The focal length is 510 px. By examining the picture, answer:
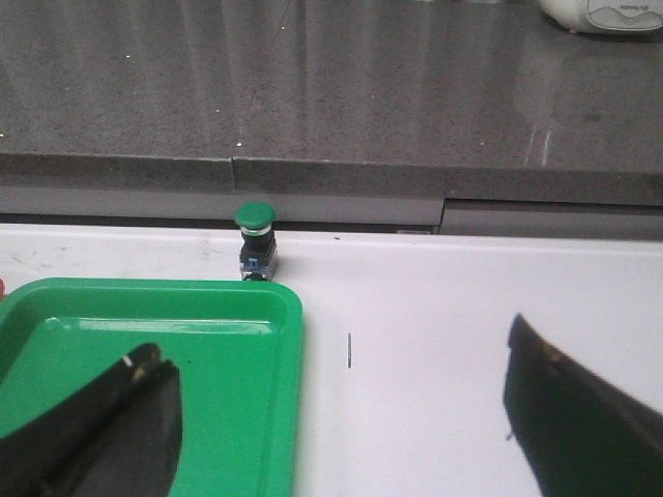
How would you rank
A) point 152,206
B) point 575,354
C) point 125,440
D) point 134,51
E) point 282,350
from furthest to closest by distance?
1. point 134,51
2. point 152,206
3. point 575,354
4. point 282,350
5. point 125,440

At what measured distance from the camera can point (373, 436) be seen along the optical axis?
1.273 ft

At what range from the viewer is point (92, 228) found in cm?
58.0

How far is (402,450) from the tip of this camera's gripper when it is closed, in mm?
297

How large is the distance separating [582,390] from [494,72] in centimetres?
70.6

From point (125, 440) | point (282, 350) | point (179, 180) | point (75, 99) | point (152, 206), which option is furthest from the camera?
point (75, 99)

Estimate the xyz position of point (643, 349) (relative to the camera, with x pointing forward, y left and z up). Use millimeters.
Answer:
(458, -281, -100)

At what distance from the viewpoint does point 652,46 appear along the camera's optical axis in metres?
0.81

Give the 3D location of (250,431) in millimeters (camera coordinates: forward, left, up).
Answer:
(387, 59, -147)

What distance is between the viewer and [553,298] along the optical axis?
19.86 inches

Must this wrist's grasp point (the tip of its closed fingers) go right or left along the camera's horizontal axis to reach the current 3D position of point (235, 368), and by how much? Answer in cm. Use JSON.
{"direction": "left", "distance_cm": 8.1}

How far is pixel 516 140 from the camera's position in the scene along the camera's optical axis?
1.850 feet

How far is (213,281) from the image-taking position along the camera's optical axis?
18.44 inches

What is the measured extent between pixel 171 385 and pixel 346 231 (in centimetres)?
47.8

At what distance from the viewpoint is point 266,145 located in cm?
54.3

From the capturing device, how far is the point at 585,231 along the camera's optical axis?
0.58 m

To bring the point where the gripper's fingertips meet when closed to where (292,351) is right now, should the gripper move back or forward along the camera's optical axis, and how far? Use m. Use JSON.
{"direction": "forward", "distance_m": 0.297}

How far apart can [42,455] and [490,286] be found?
0.49m

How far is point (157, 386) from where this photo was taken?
10.6 cm

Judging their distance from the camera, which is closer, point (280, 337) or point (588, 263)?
point (280, 337)

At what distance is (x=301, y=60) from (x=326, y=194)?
284 millimetres

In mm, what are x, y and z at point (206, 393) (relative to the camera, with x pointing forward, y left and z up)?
(411, 97, -126)

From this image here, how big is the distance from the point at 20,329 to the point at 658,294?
1.967ft

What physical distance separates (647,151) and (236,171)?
0.44m

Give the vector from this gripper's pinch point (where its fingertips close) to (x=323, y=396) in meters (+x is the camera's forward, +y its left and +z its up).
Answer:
(0.298, 0.007, -0.097)

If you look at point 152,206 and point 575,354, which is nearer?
point 575,354

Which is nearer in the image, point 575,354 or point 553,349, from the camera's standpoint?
point 553,349
